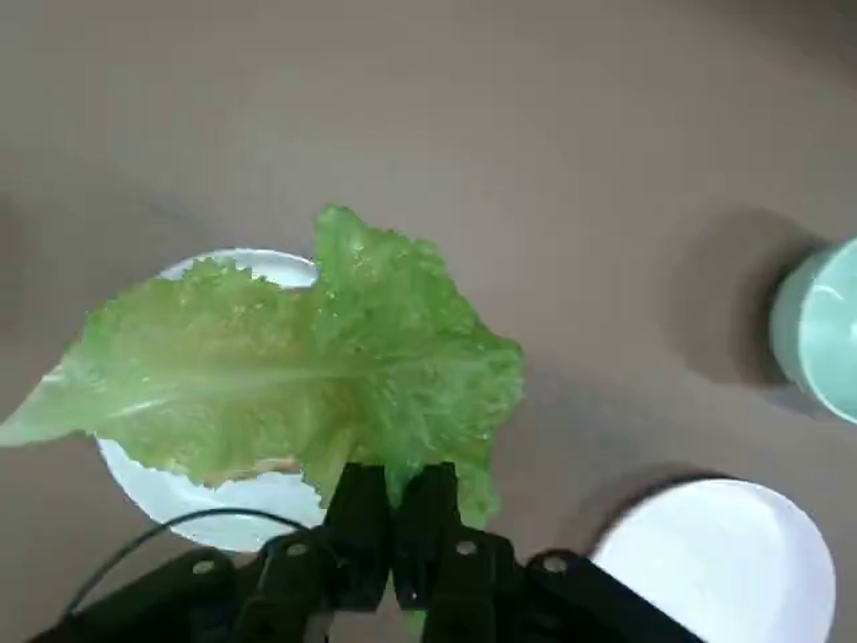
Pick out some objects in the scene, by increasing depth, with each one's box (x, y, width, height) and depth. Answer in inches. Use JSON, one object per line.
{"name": "white plate", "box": [98, 249, 226, 303], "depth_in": 12.4}
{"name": "light green cup", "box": [770, 240, 87, 182], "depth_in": 13.8}
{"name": "white plate", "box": [593, 480, 243, 163], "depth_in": 14.5}

